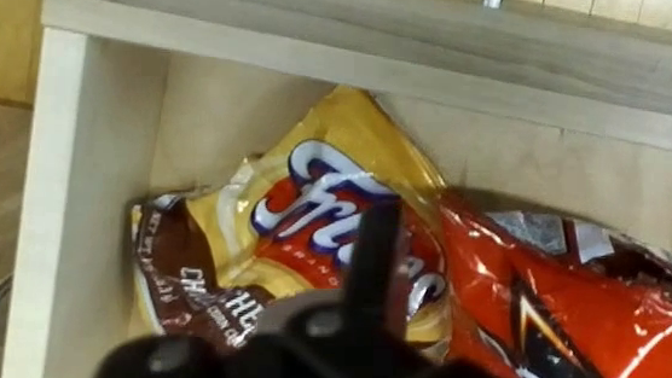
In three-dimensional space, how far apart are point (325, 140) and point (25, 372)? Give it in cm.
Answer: 13 cm
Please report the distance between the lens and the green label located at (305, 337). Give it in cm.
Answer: I'd need a view that shows the green label, and this one doesn't.
